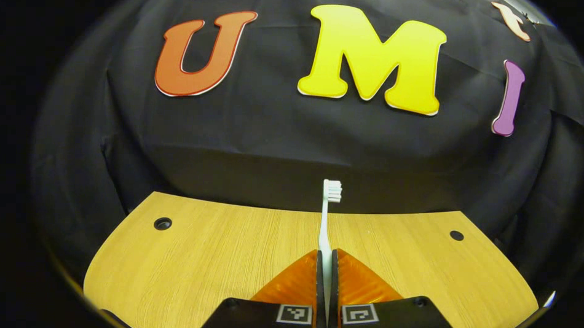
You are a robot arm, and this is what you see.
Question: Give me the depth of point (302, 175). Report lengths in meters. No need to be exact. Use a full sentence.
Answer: Point (302, 175) appears at a camera distance of 0.46 m.

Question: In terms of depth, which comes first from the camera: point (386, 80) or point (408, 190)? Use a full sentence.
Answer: Of point (386, 80) and point (408, 190), the one in front from the camera's view is point (386, 80).

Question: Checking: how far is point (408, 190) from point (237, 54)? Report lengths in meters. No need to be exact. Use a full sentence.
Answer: The segment joining point (408, 190) and point (237, 54) has a length of 0.59 m.

